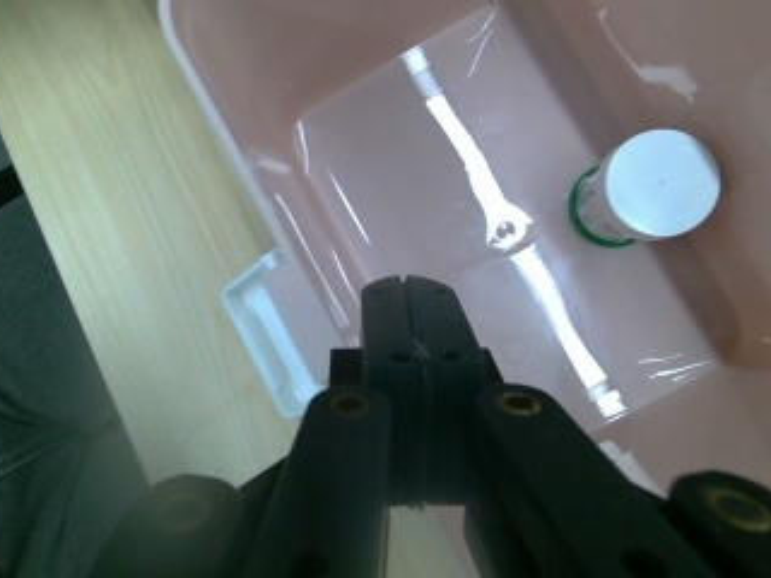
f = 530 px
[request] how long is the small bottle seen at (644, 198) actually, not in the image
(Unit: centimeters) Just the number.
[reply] 6.2
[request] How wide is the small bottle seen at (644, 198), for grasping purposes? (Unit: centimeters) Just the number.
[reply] 3.8
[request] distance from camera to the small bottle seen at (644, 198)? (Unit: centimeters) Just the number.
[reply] 19.1
